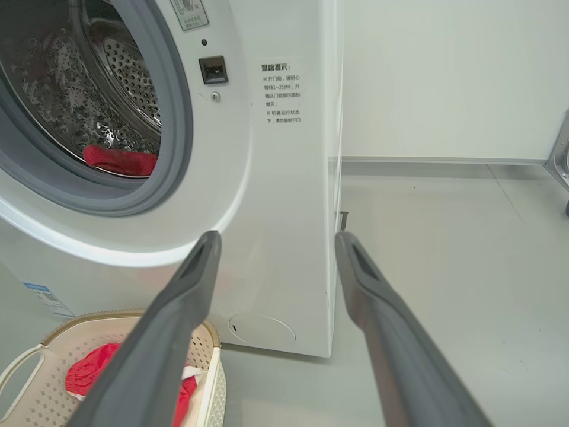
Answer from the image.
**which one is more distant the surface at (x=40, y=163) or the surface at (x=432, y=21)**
surface at (x=432, y=21)

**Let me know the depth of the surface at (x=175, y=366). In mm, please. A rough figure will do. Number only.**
63

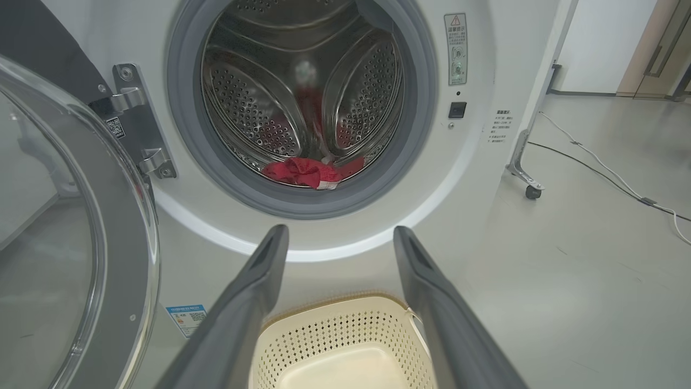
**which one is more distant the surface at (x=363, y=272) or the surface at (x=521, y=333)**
surface at (x=521, y=333)

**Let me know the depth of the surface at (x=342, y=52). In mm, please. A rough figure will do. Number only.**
547

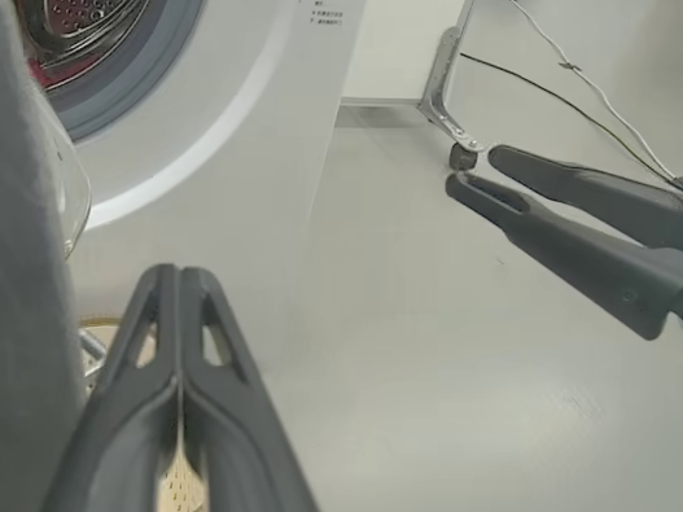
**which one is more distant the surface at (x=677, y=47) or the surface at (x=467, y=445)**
surface at (x=677, y=47)

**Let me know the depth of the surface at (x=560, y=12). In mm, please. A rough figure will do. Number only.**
2408

